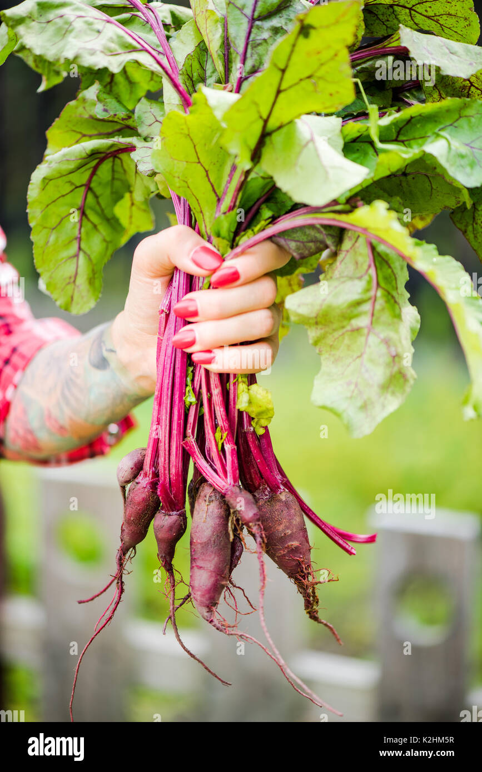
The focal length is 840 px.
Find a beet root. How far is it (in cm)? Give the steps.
Position in the image: (291, 546)
Endpoints: (264, 491), (338, 642)
Size in pixels = sqrt((338 - 264)**2 + (642 - 491)**2) = 168 px
Physical size ~ 10.0 cm
Depth = focal length * physical size / size in pixels = 840 * 10.0 / 168 = 50.0 cm
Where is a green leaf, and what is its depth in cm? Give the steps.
Position in the image: (360, 334)
Endpoints: (357, 233), (363, 435)
Size in pixels = sqrt((363 - 357)**2 + (435 - 233)**2) = 202 px
Physical size ~ 10.7 cm
Depth = focal length * physical size / size in pixels = 840 * 10.7 / 202 = 44.5 cm
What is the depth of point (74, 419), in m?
0.629
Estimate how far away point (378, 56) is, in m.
0.480
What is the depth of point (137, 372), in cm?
57.7
